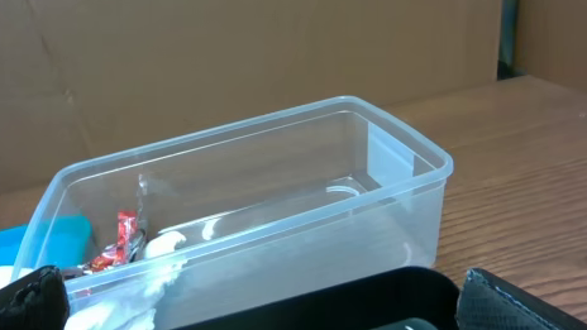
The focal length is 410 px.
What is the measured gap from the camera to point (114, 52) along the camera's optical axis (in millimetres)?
529

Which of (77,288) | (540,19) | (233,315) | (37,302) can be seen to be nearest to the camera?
(37,302)

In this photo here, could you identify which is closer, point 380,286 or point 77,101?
point 380,286

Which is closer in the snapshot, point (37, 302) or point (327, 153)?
point (37, 302)

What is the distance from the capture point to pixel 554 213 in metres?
0.39

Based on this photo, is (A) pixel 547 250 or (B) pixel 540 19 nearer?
(A) pixel 547 250

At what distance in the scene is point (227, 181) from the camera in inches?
17.61

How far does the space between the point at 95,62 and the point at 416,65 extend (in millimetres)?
476

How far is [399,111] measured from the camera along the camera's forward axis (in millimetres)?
642

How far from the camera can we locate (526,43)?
0.68 meters

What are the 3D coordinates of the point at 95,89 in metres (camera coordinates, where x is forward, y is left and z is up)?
(0.545, 0.276, 0.105)

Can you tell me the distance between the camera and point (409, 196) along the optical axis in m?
0.30

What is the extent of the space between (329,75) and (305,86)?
4.0 cm

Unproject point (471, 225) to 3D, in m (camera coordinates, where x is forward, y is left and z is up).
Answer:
(0.393, -0.162, -0.055)

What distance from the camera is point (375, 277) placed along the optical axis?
0.29 m

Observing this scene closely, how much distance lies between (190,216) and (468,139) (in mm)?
357

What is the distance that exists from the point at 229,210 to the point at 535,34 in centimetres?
54.9

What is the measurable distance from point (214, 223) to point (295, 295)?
167 mm

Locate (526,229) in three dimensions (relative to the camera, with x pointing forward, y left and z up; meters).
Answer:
(0.380, -0.204, -0.056)

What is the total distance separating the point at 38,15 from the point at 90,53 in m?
0.07

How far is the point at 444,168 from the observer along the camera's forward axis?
29.9 centimetres

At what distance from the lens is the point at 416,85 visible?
66.6cm

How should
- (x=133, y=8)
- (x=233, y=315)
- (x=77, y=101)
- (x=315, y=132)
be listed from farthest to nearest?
(x=77, y=101) → (x=133, y=8) → (x=315, y=132) → (x=233, y=315)
